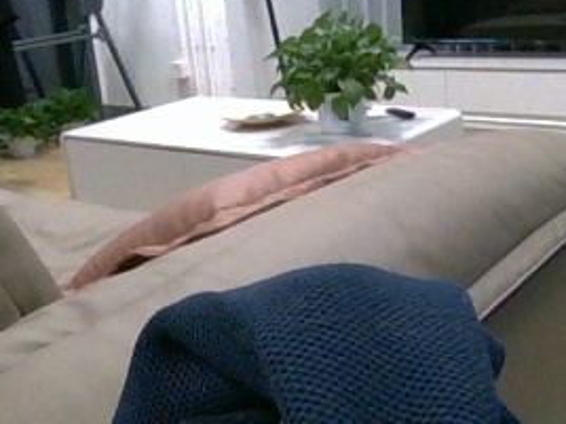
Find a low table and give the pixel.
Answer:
[229, 136]

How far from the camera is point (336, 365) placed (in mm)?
76

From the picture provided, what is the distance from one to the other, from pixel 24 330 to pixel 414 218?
1.241ft

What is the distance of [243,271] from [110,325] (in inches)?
5.23

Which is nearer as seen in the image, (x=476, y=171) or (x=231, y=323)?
(x=231, y=323)

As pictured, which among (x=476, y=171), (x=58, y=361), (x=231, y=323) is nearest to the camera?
(x=231, y=323)

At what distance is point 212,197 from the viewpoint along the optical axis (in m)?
1.083

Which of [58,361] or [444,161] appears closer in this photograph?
[58,361]

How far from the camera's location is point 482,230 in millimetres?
842

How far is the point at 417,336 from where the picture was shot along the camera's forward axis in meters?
0.081

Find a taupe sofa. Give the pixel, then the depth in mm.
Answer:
(17, 351), 592 mm

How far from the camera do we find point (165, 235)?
1074 mm

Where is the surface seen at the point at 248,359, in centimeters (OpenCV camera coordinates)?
(-0.4, 1.5, 8.5)

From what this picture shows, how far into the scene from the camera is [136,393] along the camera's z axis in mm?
101

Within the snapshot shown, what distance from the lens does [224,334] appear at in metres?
0.089

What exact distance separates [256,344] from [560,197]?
3.109 feet

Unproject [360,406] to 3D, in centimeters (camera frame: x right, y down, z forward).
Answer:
(0.7, 1.7, 7.2)

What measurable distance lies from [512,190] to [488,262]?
0.118 metres

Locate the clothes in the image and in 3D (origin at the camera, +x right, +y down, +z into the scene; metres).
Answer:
(374,412), at (0.008, 0.017, 0.072)

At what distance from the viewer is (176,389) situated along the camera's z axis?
9.7 centimetres
